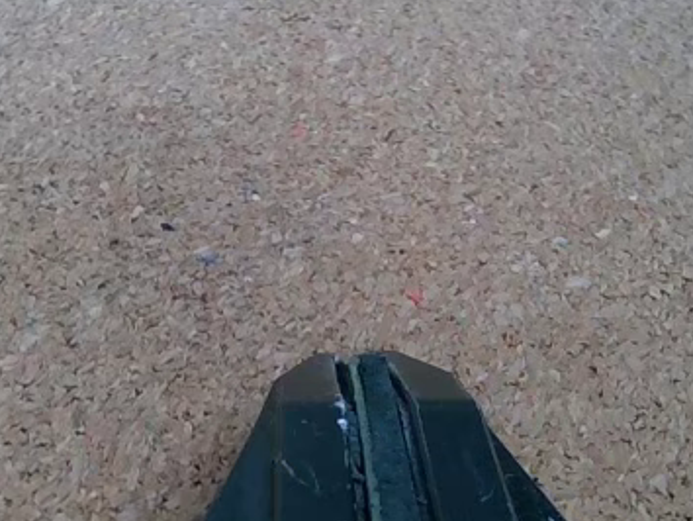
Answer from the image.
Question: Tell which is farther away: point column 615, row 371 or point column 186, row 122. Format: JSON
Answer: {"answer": "point column 186, row 122"}

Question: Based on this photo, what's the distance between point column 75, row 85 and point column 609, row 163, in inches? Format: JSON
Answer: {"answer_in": 4.0}

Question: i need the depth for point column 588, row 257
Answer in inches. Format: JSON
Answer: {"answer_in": 5.2}

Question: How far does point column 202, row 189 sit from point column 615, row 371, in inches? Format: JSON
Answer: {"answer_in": 2.8}

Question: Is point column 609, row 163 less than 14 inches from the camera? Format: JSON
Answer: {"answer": true}

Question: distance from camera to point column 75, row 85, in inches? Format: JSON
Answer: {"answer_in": 5.8}

